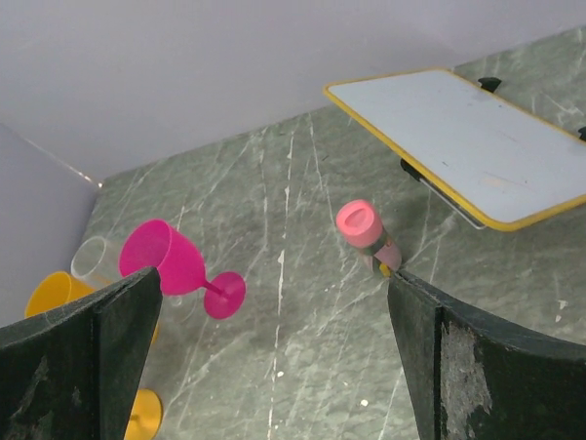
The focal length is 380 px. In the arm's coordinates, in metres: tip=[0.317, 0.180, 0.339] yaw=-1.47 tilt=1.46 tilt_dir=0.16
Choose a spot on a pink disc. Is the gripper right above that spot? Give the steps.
Pink disc: at (219, 306)
Going straight down, the gripper lands at: (433, 397)
Offset right in the picture ≈ -0.277 m
Offset up in the picture ≈ 0.144 m
Picture right, in the arm's axes = (cos(yaw), sin(yaw)) = (cos(-1.47), sin(-1.47)) = (0.101, -0.995)
Picture up, in the arm's axes = (-sin(yaw), cos(yaw)) = (0.995, 0.101)
Move = offset right × picture right + offset up × picture up = -0.277 × (0.101, -0.995) + 0.144 × (0.995, 0.101) = (0.115, 0.290) m
Goal = tip + move = (0.317, 0.180) + (0.115, 0.290) = (0.432, 0.470) m
Length of the move = √(0.115² + 0.290²) = 0.312 m
Lined up (within 0.02 m)? 0.312 ≥ 0.02, so no
